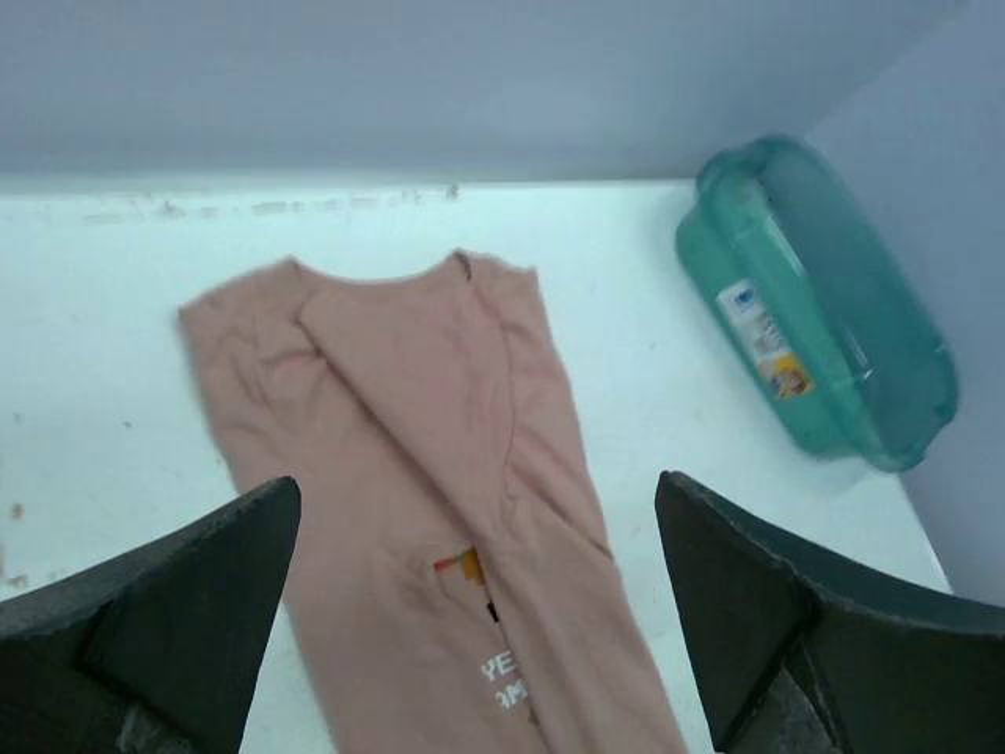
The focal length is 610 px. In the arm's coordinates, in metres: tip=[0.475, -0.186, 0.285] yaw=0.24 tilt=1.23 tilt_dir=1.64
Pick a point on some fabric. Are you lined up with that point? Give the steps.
Fabric: pixel (459, 605)
Where the gripper would land if it went straight down: (302, 558)
Error right in the image: about 0.107 m
Error up in the image: about -0.028 m
Image right, in the arm's axes = (cos(yaw), sin(yaw)) = (cos(0.24), sin(0.24)) = (0.971, 0.238)
Image up, in the arm's axes = (-sin(yaw), cos(yaw)) = (-0.238, 0.971)
Move = error right * image right + error up * image up = 0.107 * (0.971, 0.238) + (-0.028) * (-0.238, 0.971) = (0.111, -0.002) m
Goal = tip + move = (0.475, -0.186) + (0.111, -0.002) = (0.586, -0.188) m
Length of the move = sqrt(0.111^2 + (-0.002)^2) = 0.111 m
Lined up (within 0.02 m)? 0.111 >= 0.02, so no
